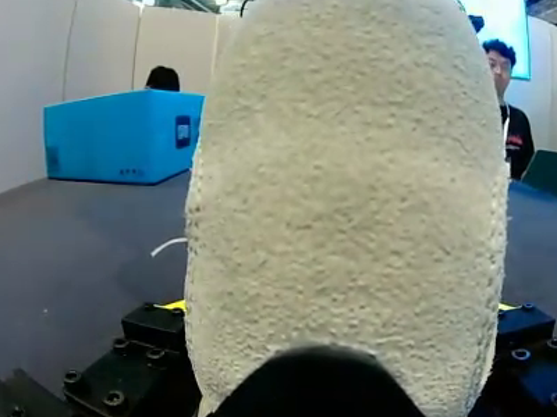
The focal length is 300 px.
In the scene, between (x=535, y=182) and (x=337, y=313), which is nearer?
(x=337, y=313)

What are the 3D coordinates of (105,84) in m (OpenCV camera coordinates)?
(-1.413, -0.897, 1.869)

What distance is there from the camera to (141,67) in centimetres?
217.0

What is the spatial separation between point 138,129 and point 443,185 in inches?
17.35

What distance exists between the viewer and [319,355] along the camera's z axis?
0.043 metres

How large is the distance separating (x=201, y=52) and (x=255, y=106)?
2924 millimetres

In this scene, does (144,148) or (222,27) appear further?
(222,27)

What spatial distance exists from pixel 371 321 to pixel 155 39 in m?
2.812

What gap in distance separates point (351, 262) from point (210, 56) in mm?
2984

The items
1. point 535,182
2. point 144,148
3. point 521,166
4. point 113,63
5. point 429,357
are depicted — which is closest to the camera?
point 429,357

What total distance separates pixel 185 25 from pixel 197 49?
267 mm

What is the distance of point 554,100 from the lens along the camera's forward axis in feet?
4.957

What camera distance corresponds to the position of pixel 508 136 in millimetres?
996

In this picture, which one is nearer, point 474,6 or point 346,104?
point 346,104

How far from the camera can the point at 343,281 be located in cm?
4.5

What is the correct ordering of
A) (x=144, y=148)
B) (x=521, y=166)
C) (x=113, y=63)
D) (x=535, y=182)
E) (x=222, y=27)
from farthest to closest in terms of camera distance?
(x=222, y=27)
(x=113, y=63)
(x=521, y=166)
(x=535, y=182)
(x=144, y=148)

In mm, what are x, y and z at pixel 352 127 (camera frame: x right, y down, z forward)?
(12, -13, 46)

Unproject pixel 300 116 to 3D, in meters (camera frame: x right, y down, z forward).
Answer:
(0.003, -0.016, 0.048)

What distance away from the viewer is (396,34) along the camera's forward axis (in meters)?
0.044

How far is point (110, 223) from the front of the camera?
27.2cm

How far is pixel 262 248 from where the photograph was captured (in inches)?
1.92

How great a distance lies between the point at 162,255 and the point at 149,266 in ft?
0.060

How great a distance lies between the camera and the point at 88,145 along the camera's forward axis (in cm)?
42.3
